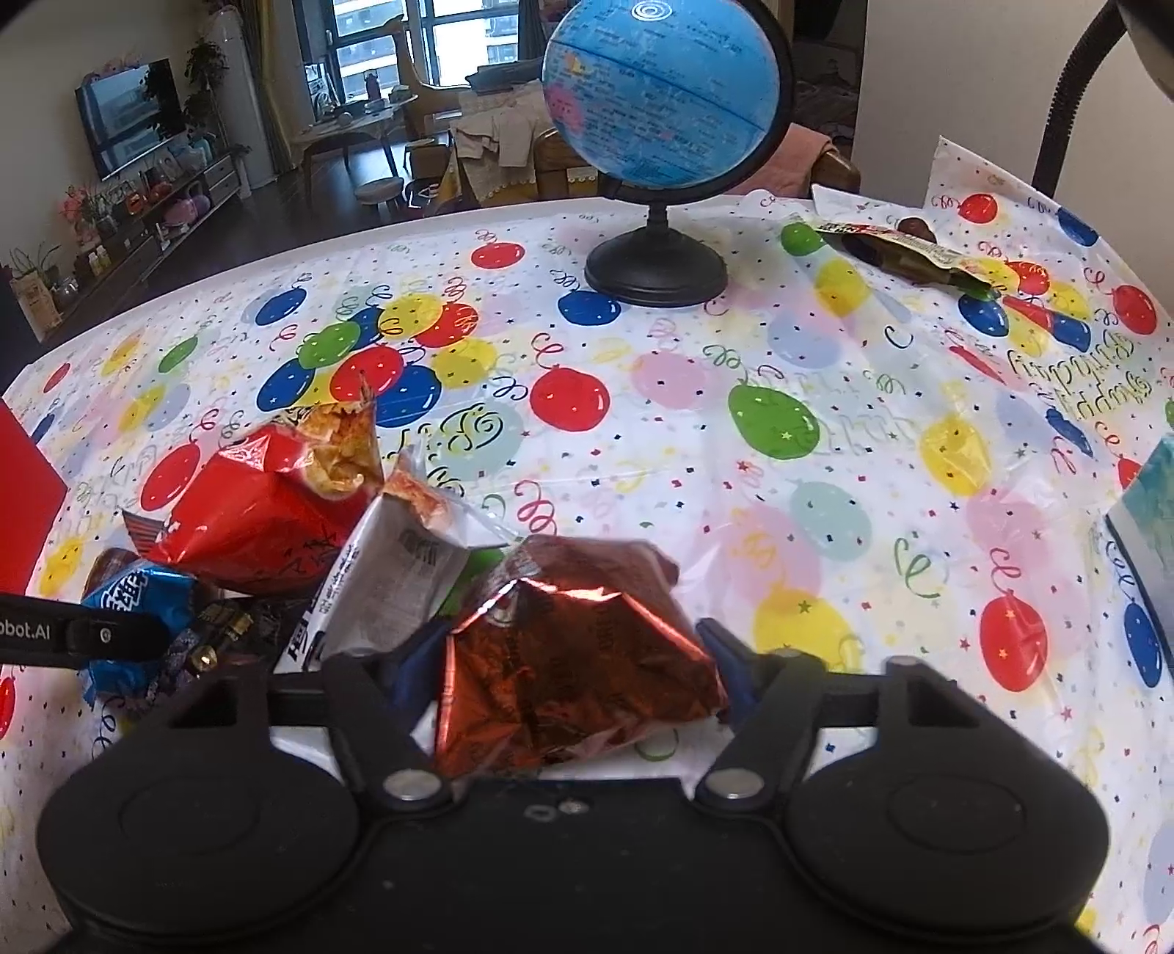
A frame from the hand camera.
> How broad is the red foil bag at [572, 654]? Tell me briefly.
Probably around 0.06 m.
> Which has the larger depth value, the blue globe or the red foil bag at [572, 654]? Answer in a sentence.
I think the blue globe.
